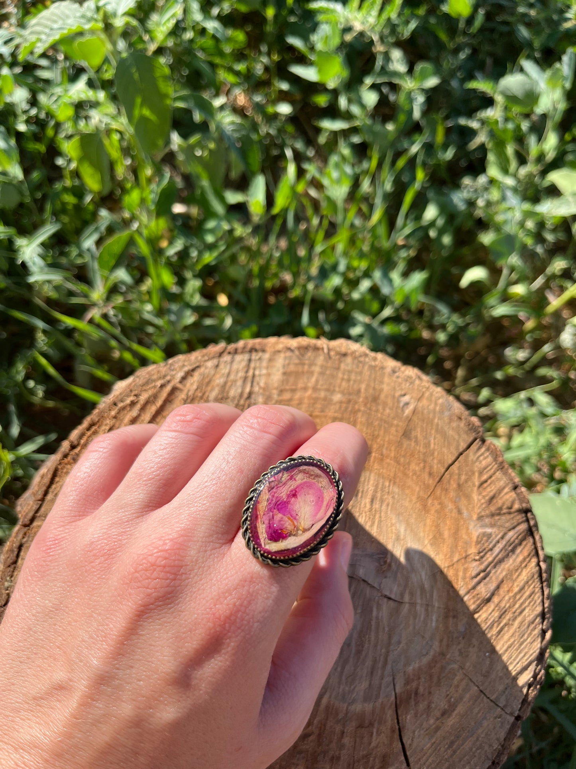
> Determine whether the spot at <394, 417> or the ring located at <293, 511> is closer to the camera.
ring located at <293, 511>
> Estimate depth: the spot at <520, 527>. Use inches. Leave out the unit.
7.7
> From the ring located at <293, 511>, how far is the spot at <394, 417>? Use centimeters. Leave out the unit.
6.4
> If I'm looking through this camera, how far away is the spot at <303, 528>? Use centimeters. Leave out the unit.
15.9
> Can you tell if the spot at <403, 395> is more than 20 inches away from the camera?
no
